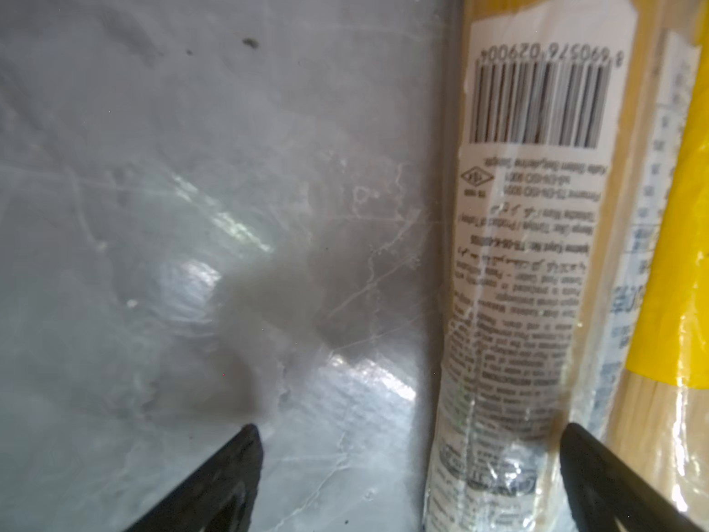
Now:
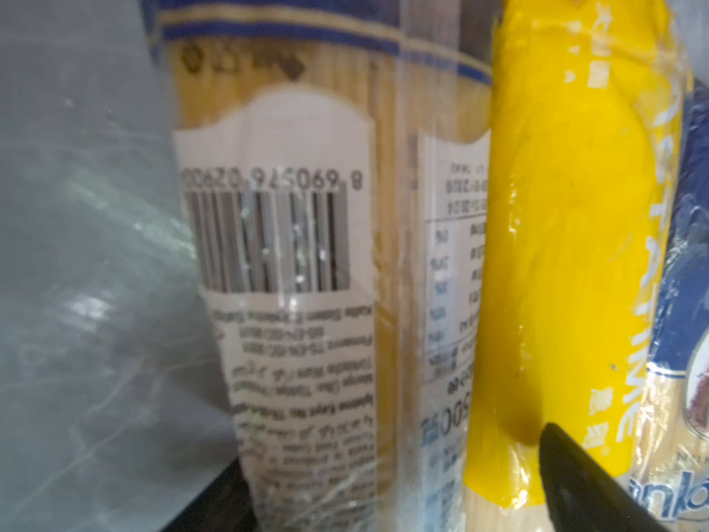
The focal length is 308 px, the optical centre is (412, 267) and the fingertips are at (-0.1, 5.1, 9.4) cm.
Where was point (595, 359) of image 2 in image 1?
out of view
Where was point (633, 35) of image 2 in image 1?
out of view
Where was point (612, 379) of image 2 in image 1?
out of view
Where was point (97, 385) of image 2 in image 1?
[390, 227]
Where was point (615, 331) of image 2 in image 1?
out of view
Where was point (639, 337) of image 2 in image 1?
out of view
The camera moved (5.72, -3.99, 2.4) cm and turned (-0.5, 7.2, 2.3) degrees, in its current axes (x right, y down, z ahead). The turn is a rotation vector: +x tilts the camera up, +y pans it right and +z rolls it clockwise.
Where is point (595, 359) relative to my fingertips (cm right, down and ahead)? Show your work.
In image 1: out of view, so can't triangulate
Depth ≈ 9.9 cm
Right of the camera ≈ 5.9 cm
Down from the camera ≈ 2.8 cm
Offset = (right, down, depth) − fingertips = (5.9, 2.8, 9.9) − (-0.1, 5.1, 9.4) = (6.0, -2.3, 0.5) cm
Would closing now pinch that exact spot? no
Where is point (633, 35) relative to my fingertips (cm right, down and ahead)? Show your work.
In image 1: out of view, so can't triangulate
Depth ≈ 7.6 cm
Right of the camera ≈ 5.5 cm
Down from the camera ≈ -5.3 cm
Offset = (right, down, depth) − fingertips = (5.5, -5.3, 7.6) − (-0.1, 5.1, 9.4) = (5.6, -10.4, -1.8) cm
Would closing now pinch that exact spot? no
